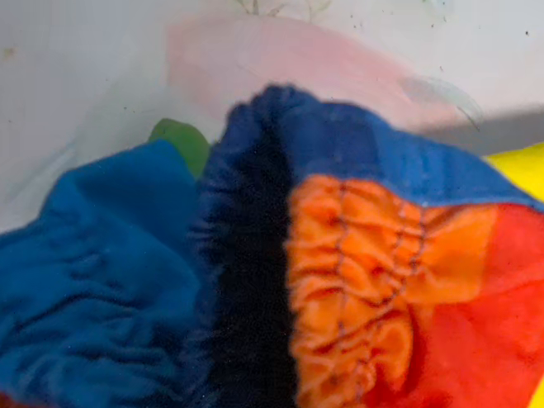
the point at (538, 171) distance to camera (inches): 11.3
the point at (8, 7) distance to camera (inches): 11.9
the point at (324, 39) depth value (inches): 13.0
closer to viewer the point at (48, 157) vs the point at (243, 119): point at (243, 119)
